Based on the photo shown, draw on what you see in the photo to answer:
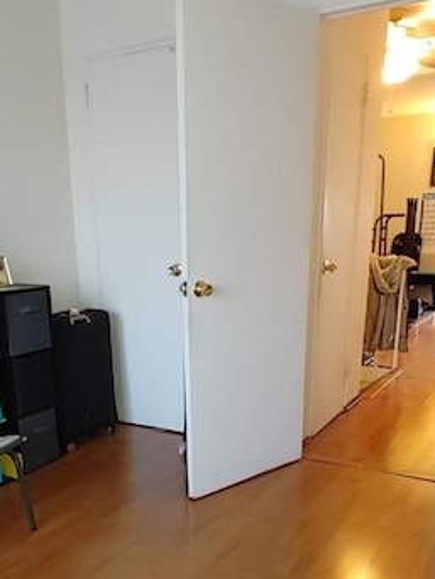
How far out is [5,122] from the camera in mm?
3389

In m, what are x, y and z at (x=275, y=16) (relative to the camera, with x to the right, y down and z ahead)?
(0.22, -1.07, 2.86)

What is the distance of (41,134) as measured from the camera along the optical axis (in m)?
3.62

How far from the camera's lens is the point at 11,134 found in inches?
135

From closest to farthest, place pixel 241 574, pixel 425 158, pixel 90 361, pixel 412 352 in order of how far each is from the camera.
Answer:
pixel 241 574 → pixel 90 361 → pixel 412 352 → pixel 425 158

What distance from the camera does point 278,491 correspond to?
2747 millimetres

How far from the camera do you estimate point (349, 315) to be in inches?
158

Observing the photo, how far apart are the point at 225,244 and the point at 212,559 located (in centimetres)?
131

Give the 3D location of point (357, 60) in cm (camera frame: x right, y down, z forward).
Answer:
(75, -119, 380)

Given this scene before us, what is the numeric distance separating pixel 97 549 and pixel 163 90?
7.83ft

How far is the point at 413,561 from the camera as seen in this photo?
2134 millimetres

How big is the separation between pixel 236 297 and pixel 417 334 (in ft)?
15.1

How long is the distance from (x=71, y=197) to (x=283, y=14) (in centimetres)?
159

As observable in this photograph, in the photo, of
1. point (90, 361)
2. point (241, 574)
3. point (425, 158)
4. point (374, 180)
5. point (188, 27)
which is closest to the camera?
point (241, 574)

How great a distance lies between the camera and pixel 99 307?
3.80 m

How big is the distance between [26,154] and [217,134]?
52.4 inches

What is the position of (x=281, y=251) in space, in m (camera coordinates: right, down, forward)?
(0.29, -0.14, 2.98)

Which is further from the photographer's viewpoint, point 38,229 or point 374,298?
point 374,298

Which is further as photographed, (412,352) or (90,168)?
(412,352)

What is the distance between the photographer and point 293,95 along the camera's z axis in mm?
2969

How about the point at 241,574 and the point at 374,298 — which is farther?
the point at 374,298

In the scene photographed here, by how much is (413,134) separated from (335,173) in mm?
5368

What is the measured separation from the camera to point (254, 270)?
286cm
